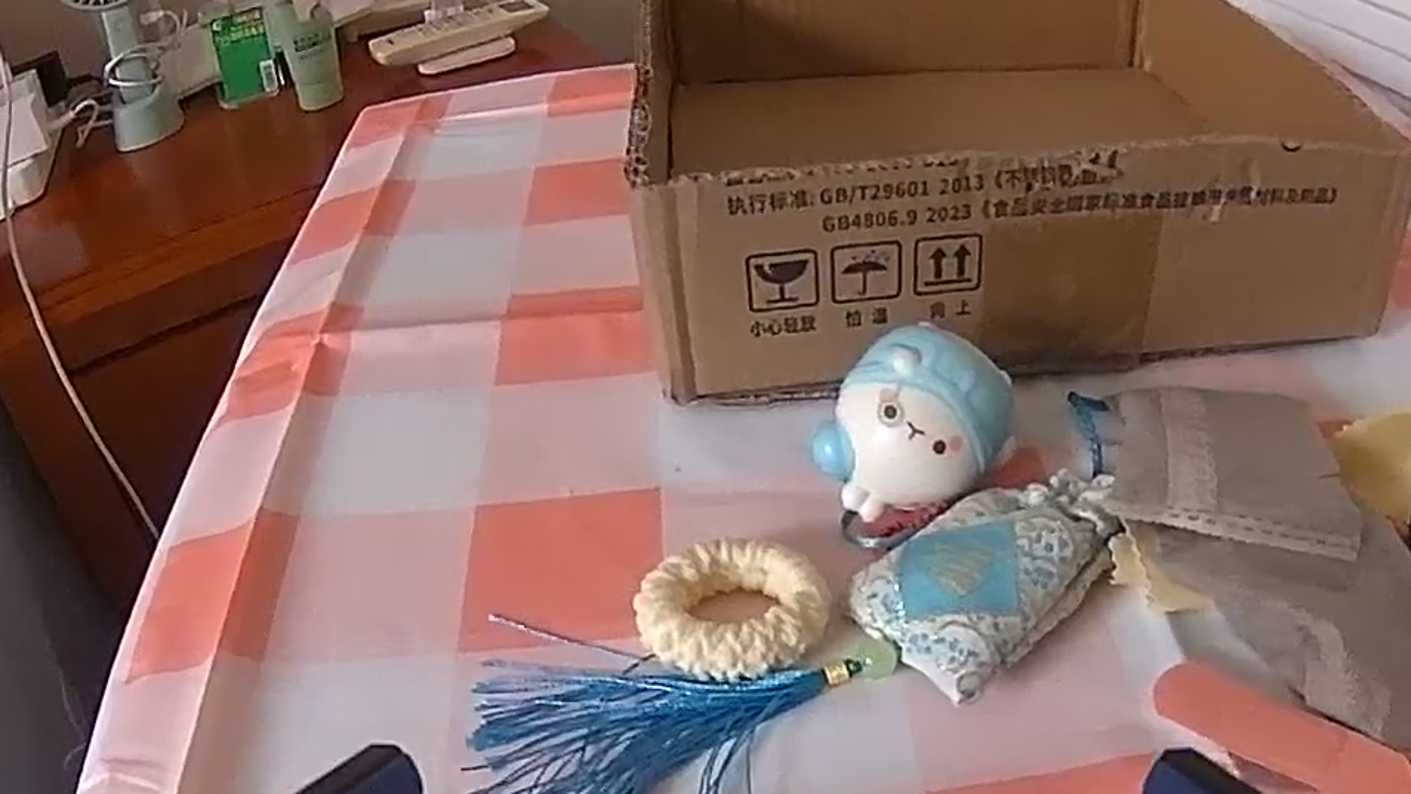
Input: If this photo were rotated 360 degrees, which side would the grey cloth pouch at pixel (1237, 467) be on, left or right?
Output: Right.
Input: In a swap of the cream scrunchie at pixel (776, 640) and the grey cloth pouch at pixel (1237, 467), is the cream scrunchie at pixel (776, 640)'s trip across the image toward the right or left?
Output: Right.
